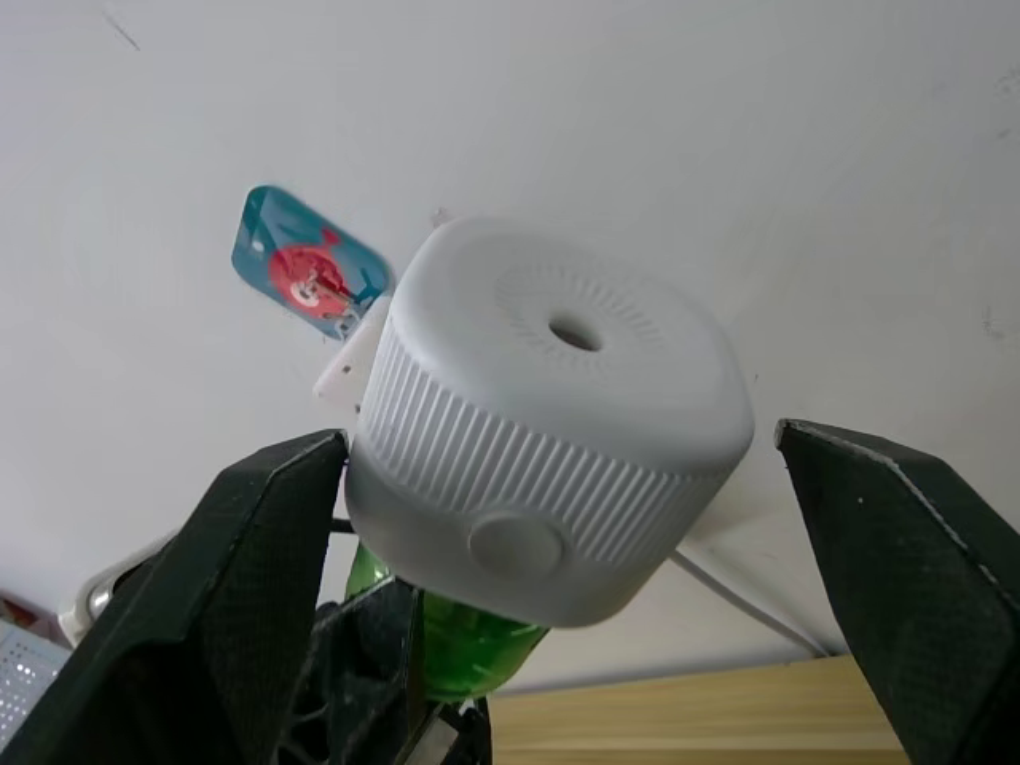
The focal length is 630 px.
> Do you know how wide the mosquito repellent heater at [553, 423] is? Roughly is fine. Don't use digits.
Five centimetres
